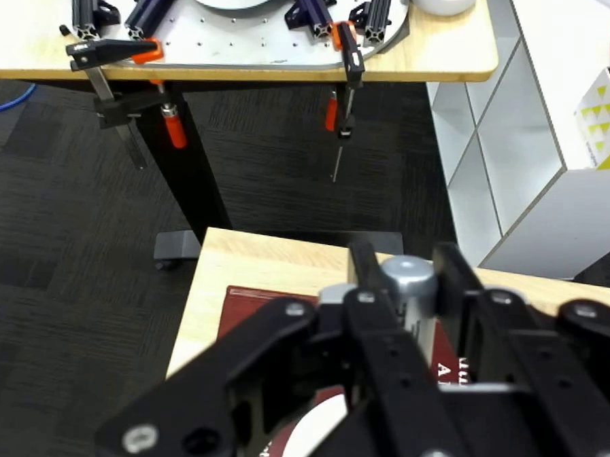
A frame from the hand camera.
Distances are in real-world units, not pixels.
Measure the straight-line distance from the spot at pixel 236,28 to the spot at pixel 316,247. The distance is about 338 mm.
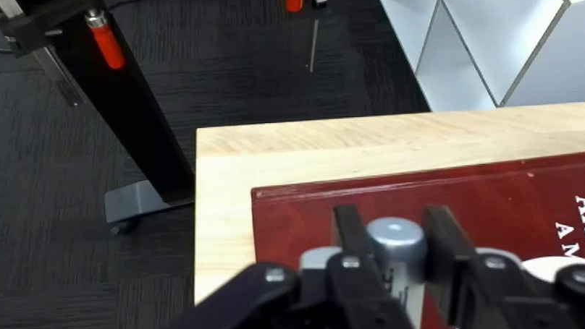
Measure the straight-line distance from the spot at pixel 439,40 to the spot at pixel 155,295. The distance is about 873 mm.
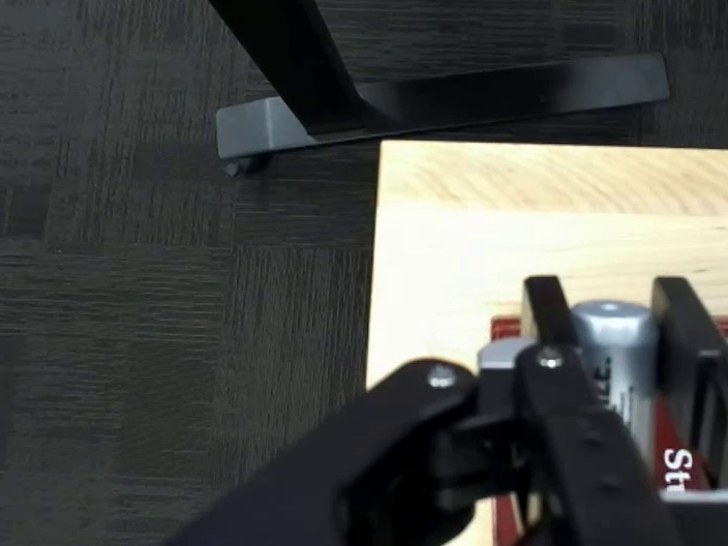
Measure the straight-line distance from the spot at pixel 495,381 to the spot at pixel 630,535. The distance is about 53 mm.
